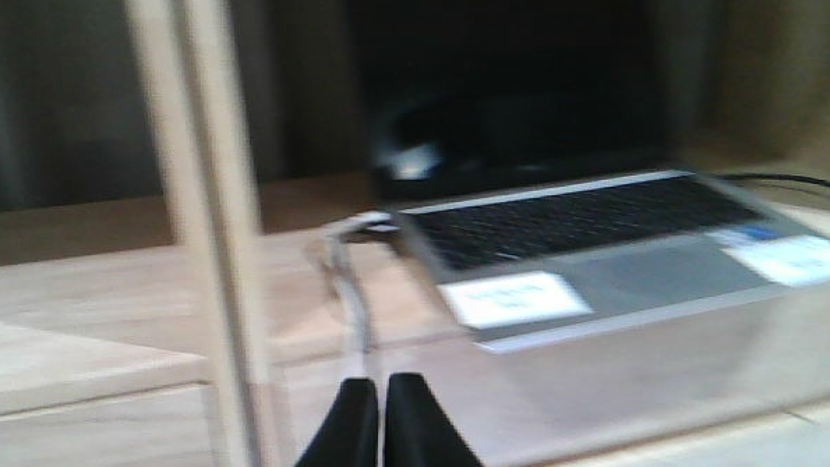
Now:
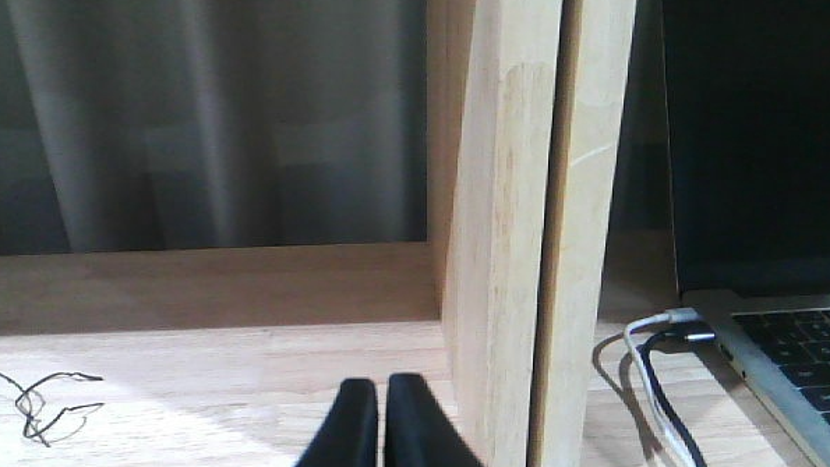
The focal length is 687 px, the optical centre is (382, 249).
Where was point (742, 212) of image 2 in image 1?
[416, 142]
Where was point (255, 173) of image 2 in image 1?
[43, 149]
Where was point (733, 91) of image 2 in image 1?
[400, 55]
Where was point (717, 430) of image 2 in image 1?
[381, 281]
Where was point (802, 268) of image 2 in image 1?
[461, 179]
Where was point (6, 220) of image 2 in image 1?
out of view
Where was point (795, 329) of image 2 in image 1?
[446, 217]
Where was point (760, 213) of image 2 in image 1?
[429, 142]
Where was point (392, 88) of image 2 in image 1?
hidden
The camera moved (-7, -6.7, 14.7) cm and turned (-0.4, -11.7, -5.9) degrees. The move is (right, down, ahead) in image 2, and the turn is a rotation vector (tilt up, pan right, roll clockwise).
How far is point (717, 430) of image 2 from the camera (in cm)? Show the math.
Match in image 1: (381, 281)
Lens distortion: small
Without the rotation = (381, 281) rotated by (0.4, 11.7, 5.9) degrees = (520, 284)
Disparity in x = 520 − 717 = -197 px
Pixels from centre = 520 − 382 = 138 px
Depth = (focal length × move right − pixels from centre × move ahead) ÷ disparity = (687 × (-7) − 138 × 14.7) ÷ (-197) = (-4809 − 2028.6) ÷ (-197) = -6837.6 ÷ (-197) = 34.7 cm
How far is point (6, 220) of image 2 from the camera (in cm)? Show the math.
Match in image 1: out of view, so can't triangulate
Estimated depth ≈ 62.5 cm
